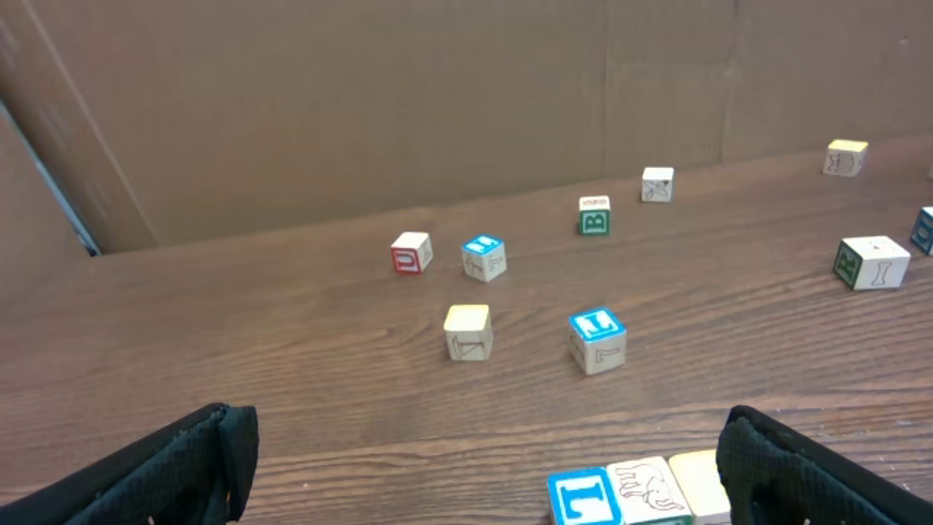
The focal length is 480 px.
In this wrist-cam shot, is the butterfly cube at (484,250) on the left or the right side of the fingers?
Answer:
Right
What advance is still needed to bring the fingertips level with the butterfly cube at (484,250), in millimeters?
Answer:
319 millimeters
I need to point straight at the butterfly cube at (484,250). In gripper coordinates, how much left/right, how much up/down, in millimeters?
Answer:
15 millimeters to the right; 105 millimeters down
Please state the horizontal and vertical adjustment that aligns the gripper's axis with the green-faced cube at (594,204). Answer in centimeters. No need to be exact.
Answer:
13 centimeters to the right; 8 centimeters down
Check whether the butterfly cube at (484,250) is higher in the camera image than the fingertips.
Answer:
Yes
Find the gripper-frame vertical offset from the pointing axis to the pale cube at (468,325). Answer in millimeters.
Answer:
116 millimeters down
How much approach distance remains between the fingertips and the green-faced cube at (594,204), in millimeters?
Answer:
380 millimeters
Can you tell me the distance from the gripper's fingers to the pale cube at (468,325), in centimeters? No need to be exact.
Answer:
24 centimeters
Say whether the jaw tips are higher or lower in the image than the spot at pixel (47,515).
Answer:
Higher
